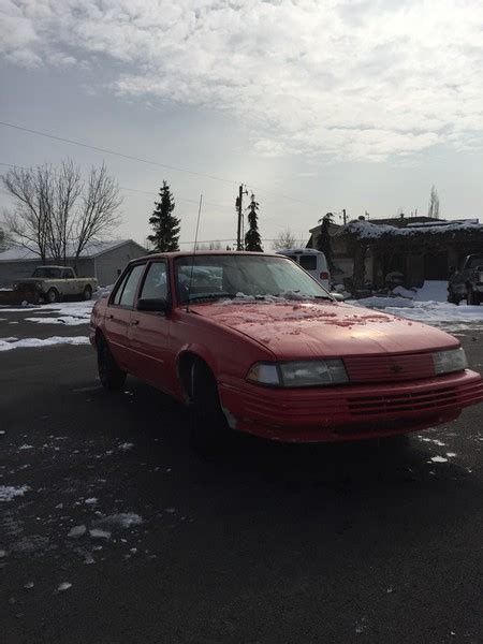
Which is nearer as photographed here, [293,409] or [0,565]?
[0,565]

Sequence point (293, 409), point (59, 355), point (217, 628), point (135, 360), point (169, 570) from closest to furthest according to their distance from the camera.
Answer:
point (217, 628) < point (169, 570) < point (293, 409) < point (135, 360) < point (59, 355)

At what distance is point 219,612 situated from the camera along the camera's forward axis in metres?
2.05

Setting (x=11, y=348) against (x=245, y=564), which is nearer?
(x=245, y=564)

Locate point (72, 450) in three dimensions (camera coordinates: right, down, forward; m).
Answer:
(-1.26, 0.95, 3.98)

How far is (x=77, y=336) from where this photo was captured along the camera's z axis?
1150cm

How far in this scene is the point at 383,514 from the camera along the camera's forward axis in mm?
2828

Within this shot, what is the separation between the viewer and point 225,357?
3314mm

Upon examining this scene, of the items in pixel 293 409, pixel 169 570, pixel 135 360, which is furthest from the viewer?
pixel 135 360

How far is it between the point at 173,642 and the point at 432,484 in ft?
6.34

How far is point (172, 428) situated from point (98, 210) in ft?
124

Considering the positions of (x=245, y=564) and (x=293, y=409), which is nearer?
(x=245, y=564)

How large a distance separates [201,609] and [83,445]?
228 cm

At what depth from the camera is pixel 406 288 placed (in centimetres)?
2802

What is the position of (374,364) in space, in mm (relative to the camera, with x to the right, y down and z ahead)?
(767, 245, 3094)

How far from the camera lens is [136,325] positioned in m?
4.91

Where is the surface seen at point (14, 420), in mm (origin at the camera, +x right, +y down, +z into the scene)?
(-2058, 890, 4848)

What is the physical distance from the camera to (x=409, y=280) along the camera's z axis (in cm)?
2967

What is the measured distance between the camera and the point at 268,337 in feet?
10.6

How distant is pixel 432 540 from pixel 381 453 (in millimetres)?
1225

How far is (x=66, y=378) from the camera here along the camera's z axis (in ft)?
22.7

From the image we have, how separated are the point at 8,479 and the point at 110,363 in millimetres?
2606

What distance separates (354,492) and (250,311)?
146 cm
